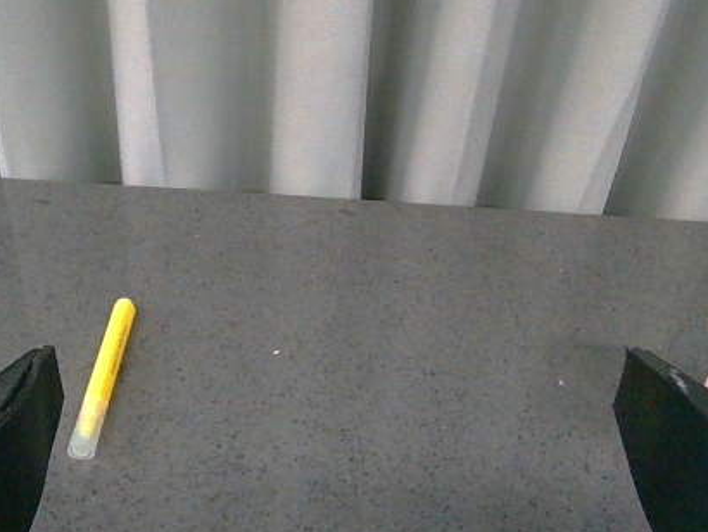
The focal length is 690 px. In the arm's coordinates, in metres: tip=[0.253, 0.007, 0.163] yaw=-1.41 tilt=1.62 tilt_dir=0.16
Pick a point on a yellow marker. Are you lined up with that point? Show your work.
Yellow marker: pixel (94, 406)
Going straight down, the gripper lands: below the picture
Offset right in the picture ≈ -0.106 m
Offset up in the picture ≈ 0.239 m
Picture right, in the arm's axes = (cos(yaw), sin(yaw)) = (cos(-1.41), sin(-1.41)) = (0.160, -0.987)
Picture up, in the arm's axes = (-sin(yaw), cos(yaw)) = (0.987, 0.160)
Move = offset right * picture right + offset up * picture up = -0.106 * (0.160, -0.987) + 0.239 * (0.987, 0.160) = (0.219, 0.143) m
New position = tip + move = (0.253, 0.007) + (0.219, 0.143) = (0.472, 0.150) m
Distance to move = sqrt(0.219^2 + 0.143^2) = 0.262 m
Lined up (within 0.02 m)? 0.262 >= 0.02, so no
